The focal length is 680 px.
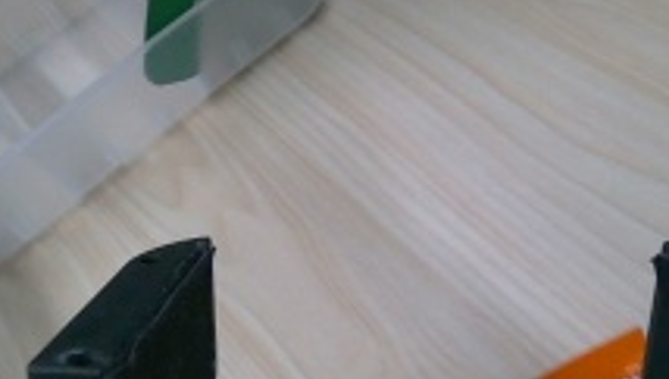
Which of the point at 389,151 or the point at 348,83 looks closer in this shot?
the point at 389,151

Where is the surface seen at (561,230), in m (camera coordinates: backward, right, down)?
(-0.244, 0.083, 0.015)

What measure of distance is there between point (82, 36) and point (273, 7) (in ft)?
0.431

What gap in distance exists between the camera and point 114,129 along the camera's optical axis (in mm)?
301

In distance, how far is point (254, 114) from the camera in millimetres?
321

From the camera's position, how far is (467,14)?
1.046 ft

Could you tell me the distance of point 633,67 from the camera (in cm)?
27.6

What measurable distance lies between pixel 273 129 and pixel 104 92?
0.073 metres

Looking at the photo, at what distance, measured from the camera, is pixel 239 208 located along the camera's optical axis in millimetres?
292

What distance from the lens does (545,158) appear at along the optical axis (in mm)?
263

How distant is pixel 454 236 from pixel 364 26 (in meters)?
0.128

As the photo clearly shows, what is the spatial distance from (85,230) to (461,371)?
181 millimetres

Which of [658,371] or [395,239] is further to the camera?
[395,239]

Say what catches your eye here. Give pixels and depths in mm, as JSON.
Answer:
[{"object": "container", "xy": [1, 76], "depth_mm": 389}]

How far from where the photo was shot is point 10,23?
15.01 inches

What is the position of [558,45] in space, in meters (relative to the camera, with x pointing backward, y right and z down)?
(-0.293, 0.097, -0.062)

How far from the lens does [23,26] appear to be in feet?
1.264

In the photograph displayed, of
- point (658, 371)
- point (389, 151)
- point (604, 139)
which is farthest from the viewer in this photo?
point (389, 151)
